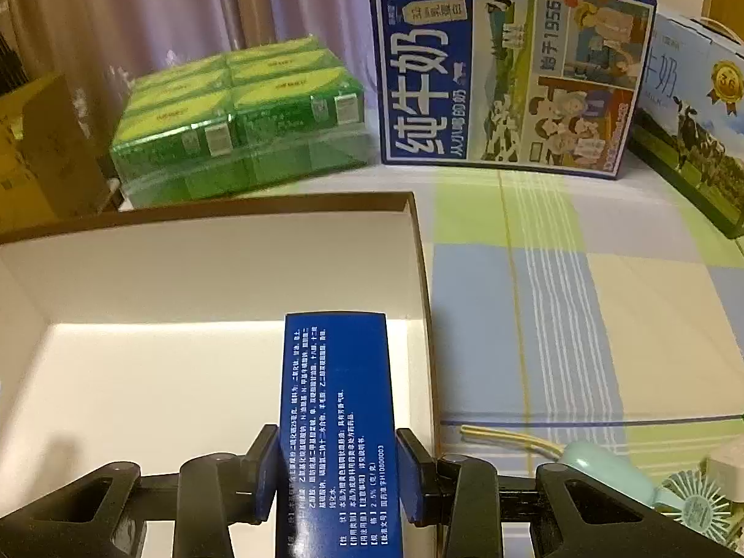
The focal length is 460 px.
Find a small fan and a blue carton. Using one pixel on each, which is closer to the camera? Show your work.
Small fan: at (700, 505), depth: about 19.5 cm
Blue carton: at (339, 431), depth: about 12.9 cm
Compare the depths: 12.9 < 19.5
Answer: blue carton
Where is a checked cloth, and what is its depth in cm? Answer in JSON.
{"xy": [614, 297], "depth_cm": 34.3}
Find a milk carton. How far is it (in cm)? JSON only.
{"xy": [504, 70], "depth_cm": 37.4}
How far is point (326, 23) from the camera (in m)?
1.18
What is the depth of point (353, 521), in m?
0.11
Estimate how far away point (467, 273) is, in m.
0.38
